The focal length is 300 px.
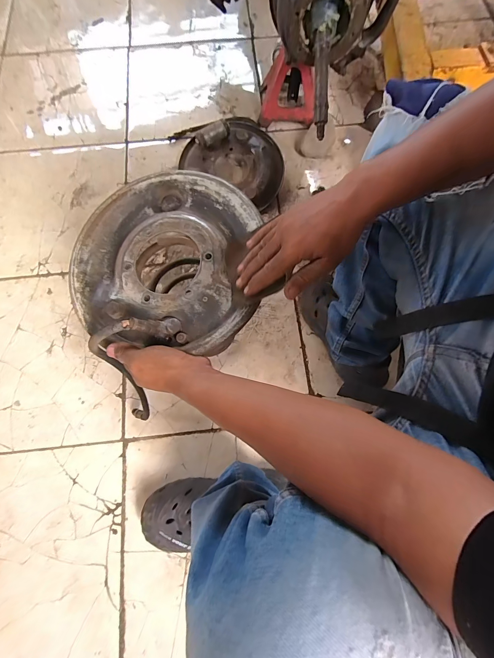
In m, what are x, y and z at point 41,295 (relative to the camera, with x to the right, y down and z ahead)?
(-0.488, -0.080, 0.711)

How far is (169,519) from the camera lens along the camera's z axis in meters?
0.534

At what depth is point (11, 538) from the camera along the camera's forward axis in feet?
1.861

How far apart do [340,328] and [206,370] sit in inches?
12.62

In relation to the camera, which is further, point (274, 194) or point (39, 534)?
point (274, 194)

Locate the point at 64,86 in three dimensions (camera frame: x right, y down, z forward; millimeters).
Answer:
(-543, -722, 889)

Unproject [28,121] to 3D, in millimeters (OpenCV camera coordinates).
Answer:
(-628, -594, 857)

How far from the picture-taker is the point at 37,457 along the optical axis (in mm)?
614

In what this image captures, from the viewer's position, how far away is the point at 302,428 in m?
0.263

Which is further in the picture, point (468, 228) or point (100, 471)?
point (100, 471)

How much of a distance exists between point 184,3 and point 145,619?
1705 mm

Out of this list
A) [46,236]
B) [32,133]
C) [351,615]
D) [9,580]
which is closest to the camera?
[351,615]

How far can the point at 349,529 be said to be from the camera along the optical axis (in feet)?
0.721

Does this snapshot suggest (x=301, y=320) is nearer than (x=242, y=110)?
Yes

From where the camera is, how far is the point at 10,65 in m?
0.896

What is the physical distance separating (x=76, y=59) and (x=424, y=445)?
1336mm

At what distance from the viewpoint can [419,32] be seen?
0.745 meters

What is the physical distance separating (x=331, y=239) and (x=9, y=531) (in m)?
0.768

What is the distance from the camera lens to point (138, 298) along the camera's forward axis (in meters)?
0.400

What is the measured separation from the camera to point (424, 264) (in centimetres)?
36.0

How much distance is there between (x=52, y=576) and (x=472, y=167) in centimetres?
87.7

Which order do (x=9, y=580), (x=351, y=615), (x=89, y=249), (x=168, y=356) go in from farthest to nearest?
(x=9, y=580) → (x=89, y=249) → (x=168, y=356) → (x=351, y=615)

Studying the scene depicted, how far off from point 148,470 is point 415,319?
557 millimetres
